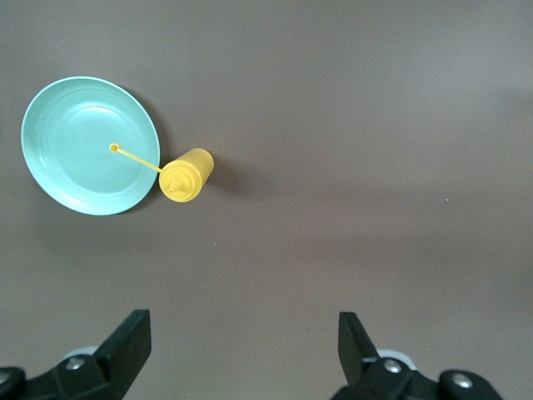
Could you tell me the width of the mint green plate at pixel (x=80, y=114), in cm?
Around 19.6 centimetres.
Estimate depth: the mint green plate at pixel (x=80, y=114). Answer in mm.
Around 466 millimetres.
